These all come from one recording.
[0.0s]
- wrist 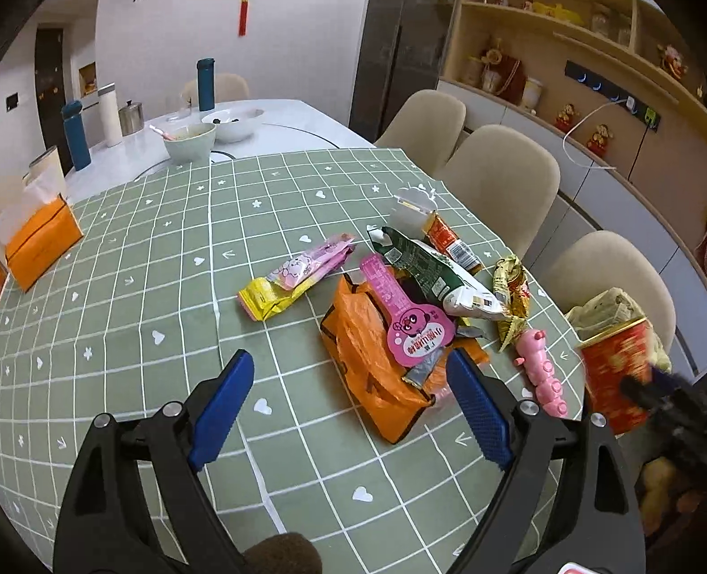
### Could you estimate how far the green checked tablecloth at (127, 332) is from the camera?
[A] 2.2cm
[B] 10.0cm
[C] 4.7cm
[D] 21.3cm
[D]

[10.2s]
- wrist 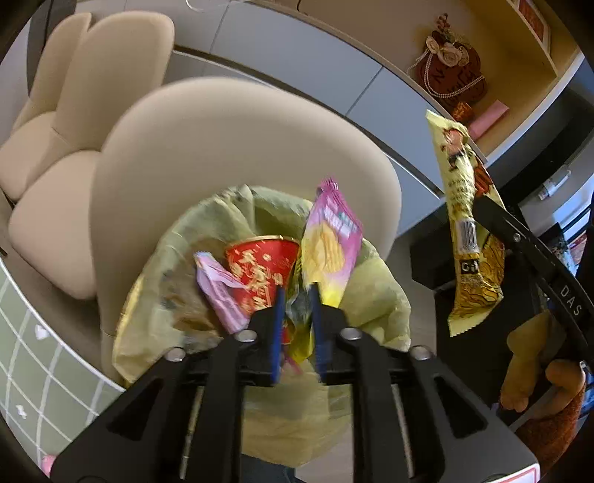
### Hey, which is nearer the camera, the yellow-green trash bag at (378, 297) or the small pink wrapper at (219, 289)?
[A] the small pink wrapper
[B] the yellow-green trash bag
[A]

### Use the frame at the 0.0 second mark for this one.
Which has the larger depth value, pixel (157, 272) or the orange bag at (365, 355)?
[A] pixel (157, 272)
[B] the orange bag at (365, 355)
[A]

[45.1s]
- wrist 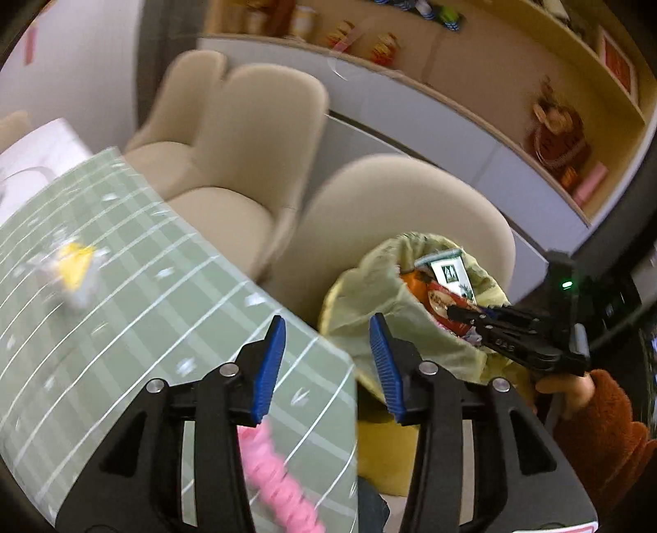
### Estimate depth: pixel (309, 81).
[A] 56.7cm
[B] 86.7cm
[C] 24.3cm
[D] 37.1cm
[A]

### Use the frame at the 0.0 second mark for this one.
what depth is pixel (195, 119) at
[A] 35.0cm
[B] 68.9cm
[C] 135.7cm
[B]

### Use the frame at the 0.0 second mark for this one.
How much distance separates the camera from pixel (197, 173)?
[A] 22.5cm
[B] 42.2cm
[B]

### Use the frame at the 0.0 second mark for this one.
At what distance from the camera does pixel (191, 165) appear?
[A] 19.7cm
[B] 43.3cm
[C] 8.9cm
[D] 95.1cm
[B]

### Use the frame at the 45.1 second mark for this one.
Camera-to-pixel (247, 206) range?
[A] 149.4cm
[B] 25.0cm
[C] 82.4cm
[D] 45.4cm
[C]

